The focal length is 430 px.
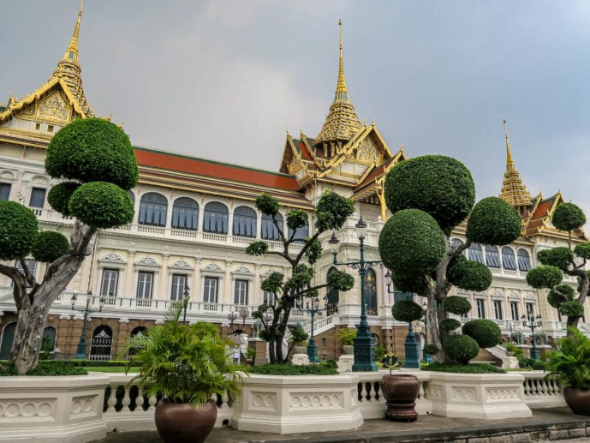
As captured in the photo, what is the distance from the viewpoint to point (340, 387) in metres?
7.58

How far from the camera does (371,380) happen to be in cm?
886

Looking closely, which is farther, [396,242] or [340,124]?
[340,124]

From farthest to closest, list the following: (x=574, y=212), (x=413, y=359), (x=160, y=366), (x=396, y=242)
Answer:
(x=413, y=359), (x=574, y=212), (x=396, y=242), (x=160, y=366)

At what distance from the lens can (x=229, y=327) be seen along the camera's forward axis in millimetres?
26491

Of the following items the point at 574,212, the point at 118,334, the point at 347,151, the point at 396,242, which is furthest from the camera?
the point at 347,151

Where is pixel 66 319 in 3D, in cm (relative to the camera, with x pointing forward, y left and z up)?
(2368, 1250, -534)

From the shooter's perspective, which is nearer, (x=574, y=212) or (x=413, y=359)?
(x=574, y=212)

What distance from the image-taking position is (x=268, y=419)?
7.09 meters

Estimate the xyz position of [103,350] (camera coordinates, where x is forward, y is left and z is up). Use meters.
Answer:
(24.27, 10.76, -7.26)

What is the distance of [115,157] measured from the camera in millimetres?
8627

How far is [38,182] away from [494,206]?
84.6 feet

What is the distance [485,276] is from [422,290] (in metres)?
1.60

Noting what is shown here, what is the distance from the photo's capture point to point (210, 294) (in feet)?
92.9

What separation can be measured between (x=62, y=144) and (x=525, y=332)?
37679 millimetres

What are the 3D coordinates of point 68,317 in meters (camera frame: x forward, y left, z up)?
(23.71, 12.43, -5.25)

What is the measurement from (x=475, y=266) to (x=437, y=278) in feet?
3.27

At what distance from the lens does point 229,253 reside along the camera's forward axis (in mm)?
29417

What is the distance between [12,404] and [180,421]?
98.0 inches

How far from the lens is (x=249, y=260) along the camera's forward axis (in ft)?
97.3

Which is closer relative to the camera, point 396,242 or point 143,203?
point 396,242

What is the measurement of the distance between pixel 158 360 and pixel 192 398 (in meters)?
0.70

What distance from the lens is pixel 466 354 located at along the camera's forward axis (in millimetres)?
9583
